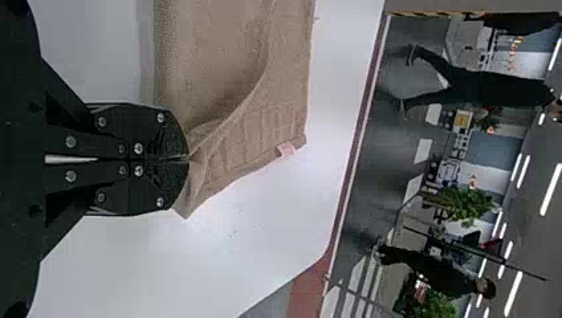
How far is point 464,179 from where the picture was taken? about 1351.4 cm
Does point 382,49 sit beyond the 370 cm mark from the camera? no
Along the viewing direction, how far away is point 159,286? about 29.1 cm
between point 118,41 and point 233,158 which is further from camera point 233,158
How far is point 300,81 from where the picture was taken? about 39.2 cm
